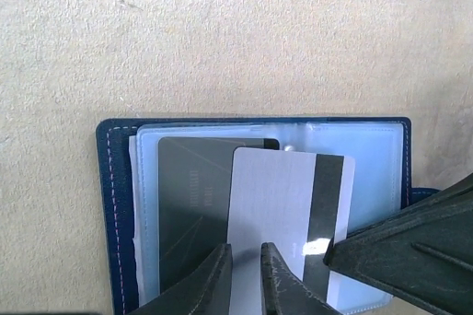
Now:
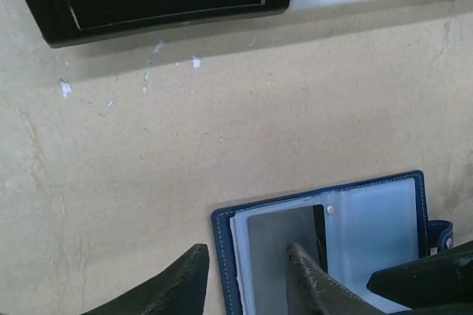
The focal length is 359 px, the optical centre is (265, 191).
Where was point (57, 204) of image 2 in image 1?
out of view
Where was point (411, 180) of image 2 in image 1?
[398, 127]
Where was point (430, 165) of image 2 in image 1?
[415, 114]
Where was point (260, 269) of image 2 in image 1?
[173, 227]
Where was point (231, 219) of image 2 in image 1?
[131, 138]
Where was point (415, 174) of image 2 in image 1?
[401, 122]
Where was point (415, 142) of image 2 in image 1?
[401, 79]
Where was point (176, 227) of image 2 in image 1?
[25, 140]
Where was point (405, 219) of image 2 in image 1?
[384, 178]
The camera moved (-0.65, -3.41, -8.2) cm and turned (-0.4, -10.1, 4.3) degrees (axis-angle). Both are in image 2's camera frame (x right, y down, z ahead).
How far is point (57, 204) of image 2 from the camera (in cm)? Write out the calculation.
Match in image 1: out of view, so can't triangulate
Depth ≈ 19.2 cm
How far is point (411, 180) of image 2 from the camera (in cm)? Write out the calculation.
Match in image 1: (398, 127)
Lens distortion: small
With the camera's turn undone = (398, 127) rotated by (0.4, 10.1, -4.3) degrees = (470, 106)
Disparity in y = 106 − 180 = -74 px
Pixels from centre = 106 − 191 = -85 px
Depth = (focal length × move down − pixels from centre × move ahead) ÷ disparity = (359 × (-3.41) − (-85) × (-8.2)) ÷ (-74) = (-1224.19 − 697) ÷ (-74) = -1921.19 ÷ (-74) = 26.0 cm
